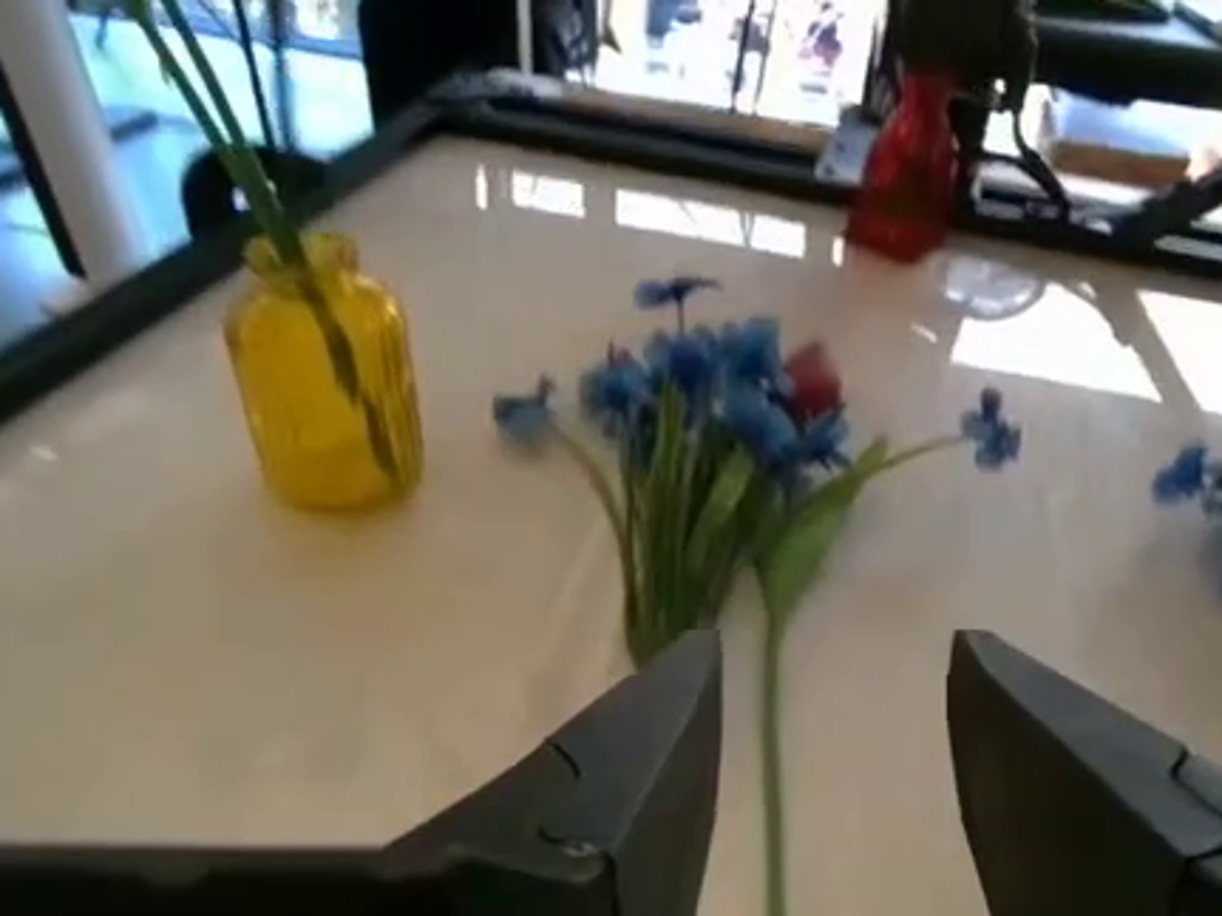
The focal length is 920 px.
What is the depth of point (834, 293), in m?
0.546
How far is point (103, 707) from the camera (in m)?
0.279
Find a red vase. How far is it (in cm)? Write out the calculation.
Location: (903, 197)
Endpoints: (887, 254), (946, 76)
Size in pixels = √((946 − 887)² + (254 − 76)²) = 188 px
Physical size ≈ 11.3 cm
Depth = focal length × physical size / size in pixels = 920 × 11.3 / 188 = 55.3 cm
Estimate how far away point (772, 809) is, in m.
0.280
